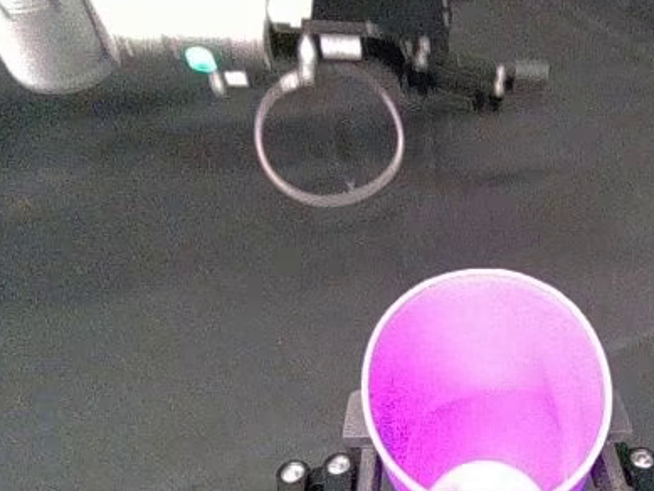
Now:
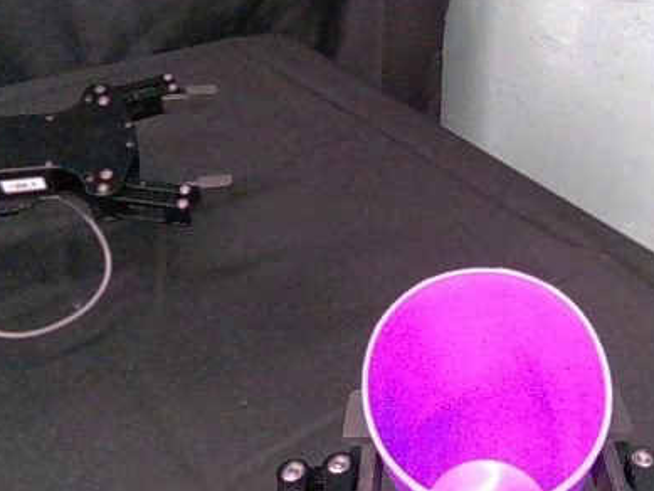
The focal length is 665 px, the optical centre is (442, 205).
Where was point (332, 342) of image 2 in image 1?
[613, 266]
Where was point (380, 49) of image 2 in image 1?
out of view
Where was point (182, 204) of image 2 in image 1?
[496, 88]
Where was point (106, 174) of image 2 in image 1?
[425, 44]
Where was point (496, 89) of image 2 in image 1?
out of view
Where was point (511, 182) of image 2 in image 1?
out of view
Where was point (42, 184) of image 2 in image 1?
[358, 49]
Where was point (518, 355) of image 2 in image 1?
moved
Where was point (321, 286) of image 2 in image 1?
[597, 208]
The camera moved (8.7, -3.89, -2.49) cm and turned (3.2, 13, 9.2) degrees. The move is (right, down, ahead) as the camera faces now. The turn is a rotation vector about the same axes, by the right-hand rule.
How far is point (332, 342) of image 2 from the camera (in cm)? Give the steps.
In image 1: (613, 266)
Lens distortion: small
Without the rotation = (613, 266) rotated by (-3.2, -13, -9.2) degrees = (470, 286)
Disparity in x = 470 - 332 = 138 px
Pixels from centre = 470 - 442 = 28 px
Depth = (focal length · move right - pixels from centre · move ahead) / disparity = (665 · 8.7 - 28 · (-2.49)) / 138 = (5785.5 - (-69.72)) / 138 = 5855.22 / 138 = 42.4 cm
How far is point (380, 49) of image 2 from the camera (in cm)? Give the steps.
In image 1: out of view, so can't triangulate
Depth by eye ≈ 94.6 cm
